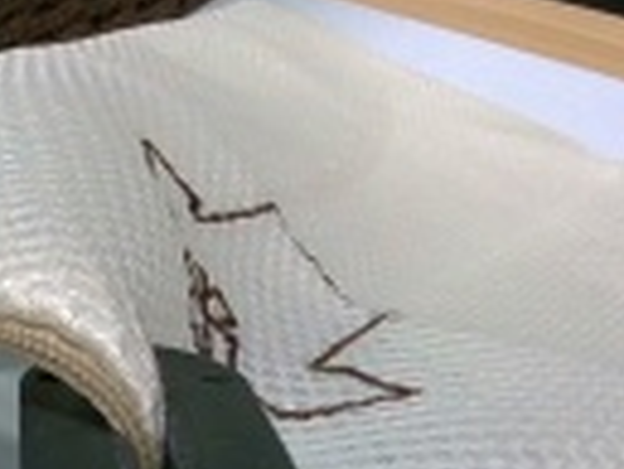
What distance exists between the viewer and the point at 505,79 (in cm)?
41.2

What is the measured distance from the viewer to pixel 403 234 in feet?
1.00

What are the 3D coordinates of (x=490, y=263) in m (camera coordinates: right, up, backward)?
(0.046, -0.009, -0.308)

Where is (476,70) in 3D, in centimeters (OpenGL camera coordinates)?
(5.5, 5.7, -41.5)

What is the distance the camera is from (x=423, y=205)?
1.042 ft

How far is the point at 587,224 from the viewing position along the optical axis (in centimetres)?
32.6

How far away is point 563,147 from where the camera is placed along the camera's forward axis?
35.3 cm

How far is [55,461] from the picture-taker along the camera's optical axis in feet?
0.27

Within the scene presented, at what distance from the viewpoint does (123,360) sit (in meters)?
0.10

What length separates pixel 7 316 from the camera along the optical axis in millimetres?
100

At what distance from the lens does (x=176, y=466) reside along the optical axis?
0.285 feet
